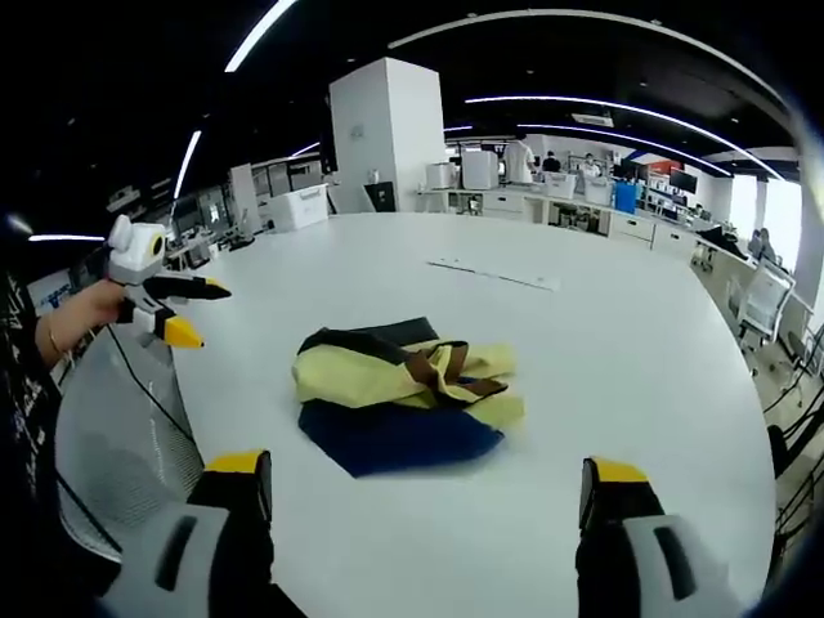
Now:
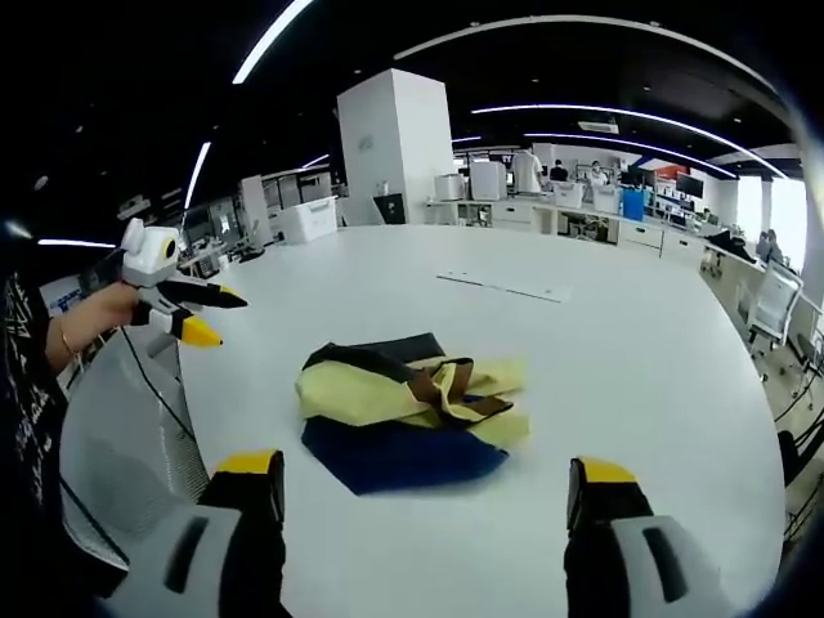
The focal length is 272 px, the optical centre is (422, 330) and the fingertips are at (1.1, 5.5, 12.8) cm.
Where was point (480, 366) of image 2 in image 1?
[474, 350]
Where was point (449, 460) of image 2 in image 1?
[446, 440]
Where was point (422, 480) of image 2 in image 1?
[419, 461]
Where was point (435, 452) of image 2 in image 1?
[432, 433]
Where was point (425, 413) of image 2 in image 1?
[421, 394]
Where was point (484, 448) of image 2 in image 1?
[480, 428]
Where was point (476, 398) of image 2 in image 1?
[471, 380]
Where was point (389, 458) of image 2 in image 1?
[386, 440]
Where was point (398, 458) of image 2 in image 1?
[395, 439]
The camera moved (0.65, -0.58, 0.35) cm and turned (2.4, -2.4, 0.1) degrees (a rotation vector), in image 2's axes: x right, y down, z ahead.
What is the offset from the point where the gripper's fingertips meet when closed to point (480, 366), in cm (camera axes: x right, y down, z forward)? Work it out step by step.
Same point in image 1: (474, 350)
Lens distortion: small
Corrected for the turn = (474, 350) rotated by (-2.4, 2.4, -0.1) degrees = (486, 362)
Disparity in x = 486 - 480 = 6 px, too small to triangulate
Estimated depth ≈ 32.7 cm
Right of the camera = (x - centre x) · depth / focal length = (480 - 422) · 32.7 / 272 = 7.0 cm
Down from the camera = (y - centre y) · depth / focal length = (366 - 330) · 32.7 / 272 = 4.3 cm
Offset = (right, down, depth) - fingertips = (7.0, 4.3, 32.7) - (1.1, 5.5, 12.8) = (5.9, -1.2, 19.9) cm
Between the fingers? no
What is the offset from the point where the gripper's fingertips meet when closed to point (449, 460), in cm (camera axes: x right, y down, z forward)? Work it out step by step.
Same point in image 1: (446, 440)
Lens distortion: small
Corrected for the turn = (446, 440) rotated by (-2.4, 2.4, -0.1) degrees = (458, 454)
Disparity in x = 458 - 449 = 9 px, too small to triangulate
Estimated depth ≈ 20.2 cm
Right of the camera ≈ 2.2 cm
Down from the camera ≈ 10.5 cm
Offset = (right, down, depth) - fingertips = (2.2, 10.5, 20.2) - (1.1, 5.5, 12.8) = (1.1, 5.0, 7.4) cm
Between the fingers? no
